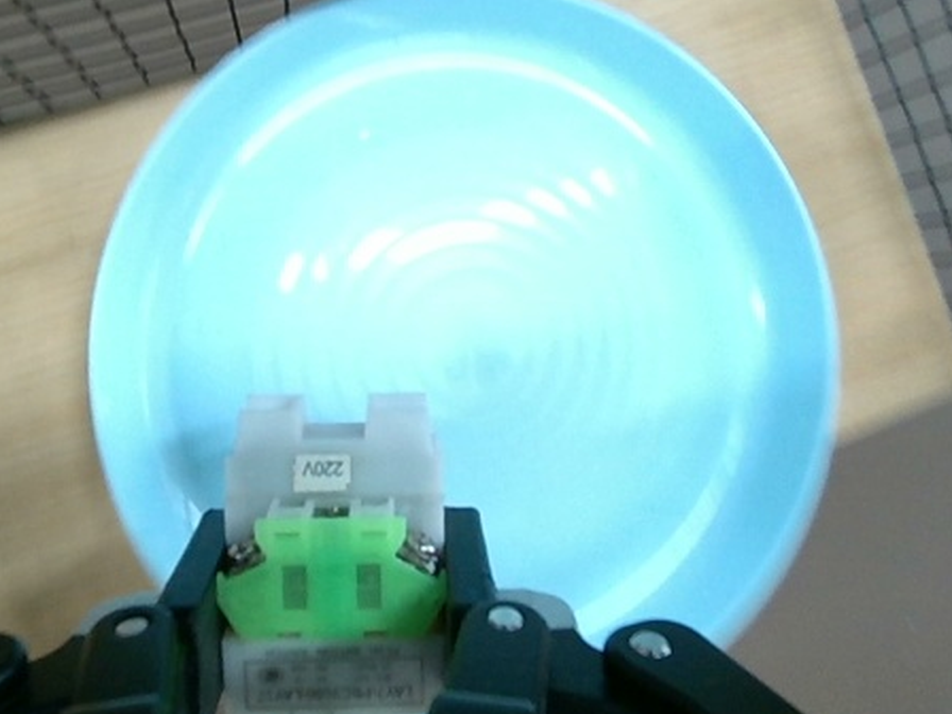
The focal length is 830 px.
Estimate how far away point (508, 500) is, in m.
0.216
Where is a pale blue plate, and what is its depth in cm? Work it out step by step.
Location: (468, 192)
Opposite edges: (108, 247), (836, 350)
Apparent size = sqrt((836 - 108)**2 + (350 - 247)**2) = 735 px
Real size ~ 18.8 cm
Depth = focal length * real size / apparent size = 830 * 18.8 / 735 = 21.2 cm
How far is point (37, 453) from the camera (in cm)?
20.5
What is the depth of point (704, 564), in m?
0.217
